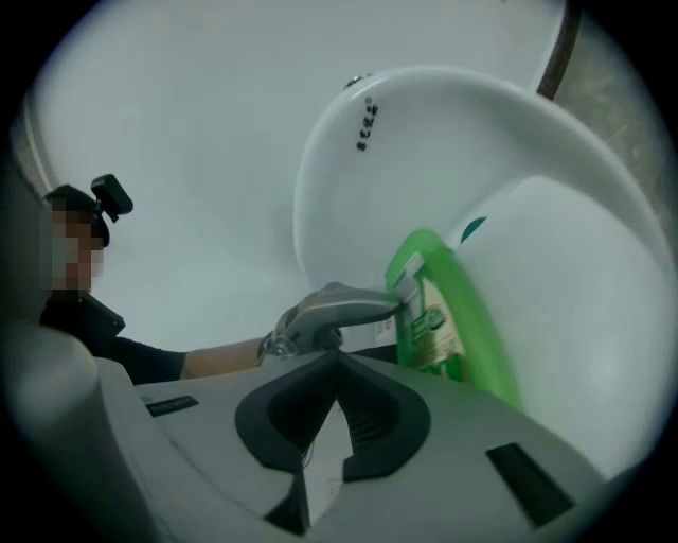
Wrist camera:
Which one is deeper in the image, the point at <199, 339> or the point at <373, 313>? Answer in JSON.
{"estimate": "point at <199, 339>"}

How far does the camera sit from the point at <216, 326> in cm? Answer in JSON.
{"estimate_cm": 65.1}

Which is nearer in depth, the point at <318, 309> or the point at <229, 311>? Answer in JSON.
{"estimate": "point at <318, 309>"}

What's the distance from my viewpoint to the point at <382, 297> in cm? Answer in JSON.
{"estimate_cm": 12.5}

